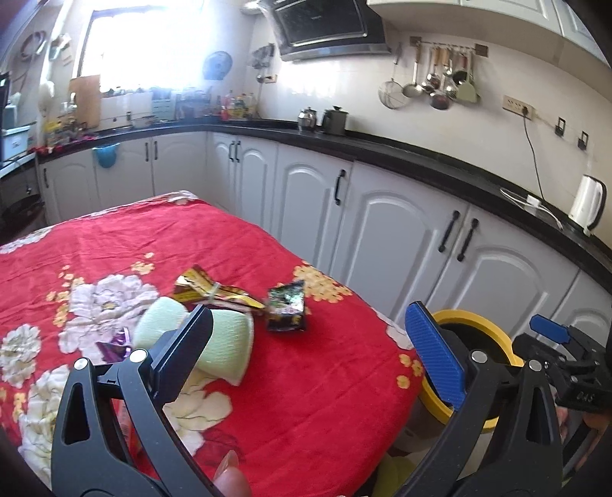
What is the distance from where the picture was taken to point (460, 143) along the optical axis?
0.86 meters

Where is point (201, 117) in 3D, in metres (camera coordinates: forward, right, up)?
(1.584, -0.842, 1.018)

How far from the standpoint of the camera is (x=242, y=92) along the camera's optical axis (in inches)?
72.54

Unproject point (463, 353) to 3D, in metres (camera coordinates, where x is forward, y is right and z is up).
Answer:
(0.068, 0.060, -0.042)

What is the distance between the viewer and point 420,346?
9.1cm

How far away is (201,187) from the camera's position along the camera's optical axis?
1.56 meters

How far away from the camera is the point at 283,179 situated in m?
0.99

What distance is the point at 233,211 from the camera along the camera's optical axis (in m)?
1.40

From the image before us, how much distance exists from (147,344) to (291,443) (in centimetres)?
16.3

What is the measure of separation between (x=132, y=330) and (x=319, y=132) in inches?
47.22

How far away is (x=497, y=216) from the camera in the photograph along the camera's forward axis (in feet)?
1.44

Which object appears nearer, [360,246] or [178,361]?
[178,361]

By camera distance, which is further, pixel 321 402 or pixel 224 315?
pixel 224 315

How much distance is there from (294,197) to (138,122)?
59.10 inches

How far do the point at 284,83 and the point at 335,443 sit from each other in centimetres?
197.8

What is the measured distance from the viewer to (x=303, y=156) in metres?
0.87

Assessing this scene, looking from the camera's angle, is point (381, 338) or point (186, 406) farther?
point (381, 338)

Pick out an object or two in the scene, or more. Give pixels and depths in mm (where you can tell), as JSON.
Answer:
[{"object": "dark foil packet", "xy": [287, 308], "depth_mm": 272}, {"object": "pale green sponge-like wad", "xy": [214, 340]}, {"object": "purple wrapper", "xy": [113, 346]}, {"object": "red floral cloth", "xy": [115, 245], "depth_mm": 341}, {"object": "gold wrapper", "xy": [210, 289], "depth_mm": 272}]
